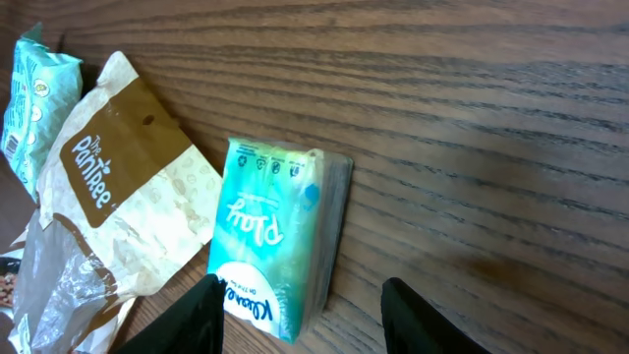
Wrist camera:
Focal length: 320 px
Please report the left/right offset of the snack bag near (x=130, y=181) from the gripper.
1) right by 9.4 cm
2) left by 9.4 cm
2)
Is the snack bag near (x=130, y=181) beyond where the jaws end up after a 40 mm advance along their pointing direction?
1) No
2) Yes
2)
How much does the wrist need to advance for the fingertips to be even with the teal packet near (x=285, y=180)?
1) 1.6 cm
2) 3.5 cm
2)
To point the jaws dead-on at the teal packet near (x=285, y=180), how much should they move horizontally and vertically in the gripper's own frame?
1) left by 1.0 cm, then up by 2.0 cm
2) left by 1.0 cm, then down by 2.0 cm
1)
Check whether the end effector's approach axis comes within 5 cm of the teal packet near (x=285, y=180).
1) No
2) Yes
2)
